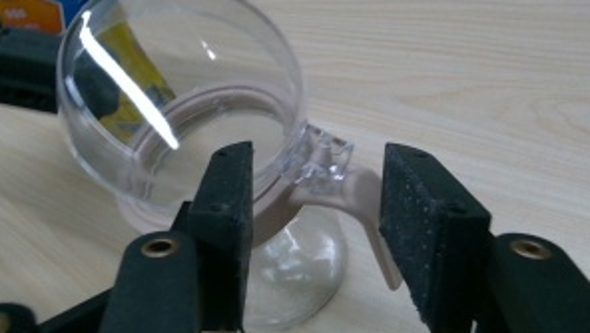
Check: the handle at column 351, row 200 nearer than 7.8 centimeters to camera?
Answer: No
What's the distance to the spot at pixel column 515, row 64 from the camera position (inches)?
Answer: About 11.1 inches
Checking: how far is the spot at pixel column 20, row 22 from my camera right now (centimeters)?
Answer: About 25.0 centimeters
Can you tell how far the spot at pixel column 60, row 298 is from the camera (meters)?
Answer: About 0.259 meters
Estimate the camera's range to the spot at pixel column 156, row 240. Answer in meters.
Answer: About 0.071 meters
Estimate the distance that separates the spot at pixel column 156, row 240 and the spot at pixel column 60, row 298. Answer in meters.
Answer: About 0.233 meters
